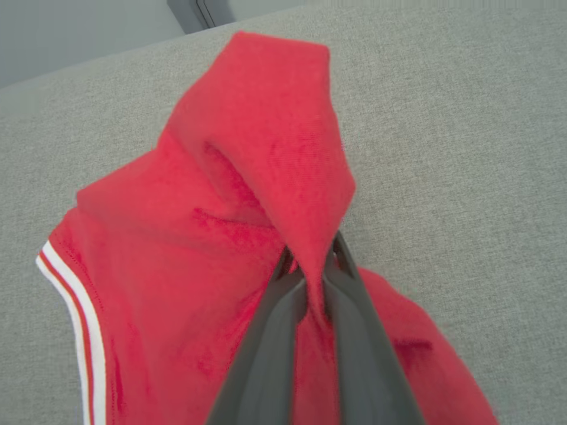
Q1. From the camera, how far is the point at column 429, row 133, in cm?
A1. The depth is 20.6 cm.

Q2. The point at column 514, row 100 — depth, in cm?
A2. Close to 20.6 cm.

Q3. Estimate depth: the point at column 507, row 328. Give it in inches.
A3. Estimated at 6.4 in.

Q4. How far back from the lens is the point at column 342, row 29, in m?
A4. 0.260 m, roughly.

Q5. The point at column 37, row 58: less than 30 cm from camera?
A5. Nope

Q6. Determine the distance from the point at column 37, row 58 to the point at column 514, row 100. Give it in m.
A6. My estimate is 0.843 m.

